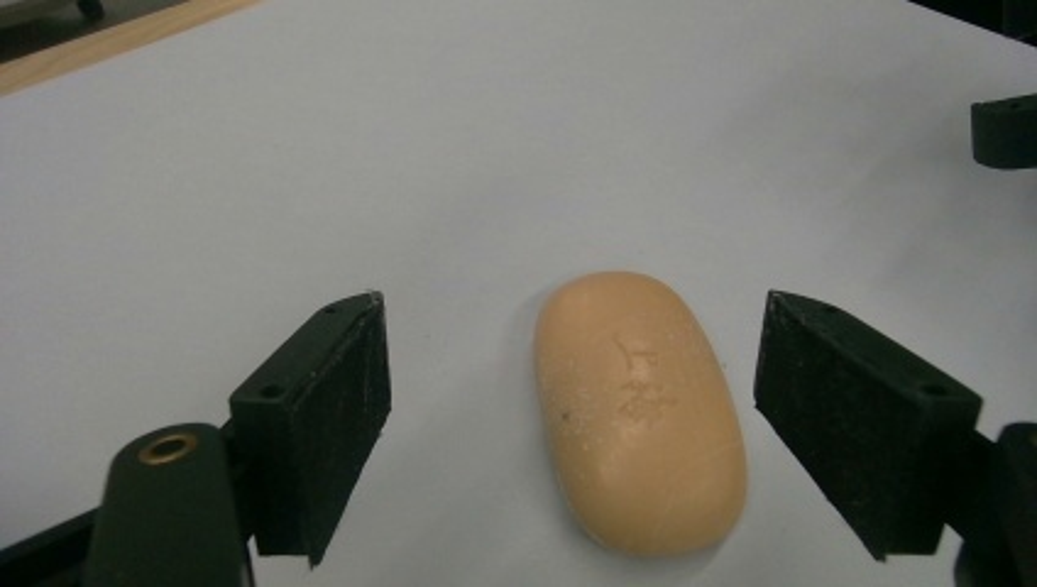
**Question:** Grasp planning: width of the smooth tan oval soap bar?
a: 55 mm
b: 30 mm
**Answer:** a: 55 mm

**Question:** What is the length of the smooth tan oval soap bar at its widest or tallest, whichever is longer?
a: 54 mm
b: 20 mm
c: 33 mm
d: 88 mm
**Answer:** d: 88 mm

**Question:** Estimate the camera's range to the smooth tan oval soap bar.
a: 153 mm
b: 322 mm
**Answer:** a: 153 mm

